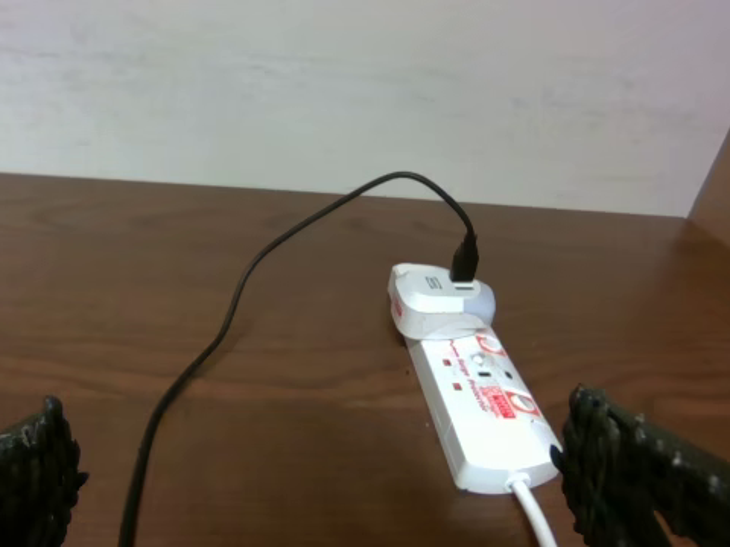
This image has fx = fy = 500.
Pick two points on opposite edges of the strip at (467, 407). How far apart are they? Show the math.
Actual span: about 6.3 cm
Opposite edges: (432, 421), (524, 386)
Apparent span = sqrt((524 - 432)^2 + (421 - 386)^2) = 98 px
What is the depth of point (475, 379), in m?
0.312
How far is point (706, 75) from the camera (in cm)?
56.8
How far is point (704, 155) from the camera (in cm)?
61.8
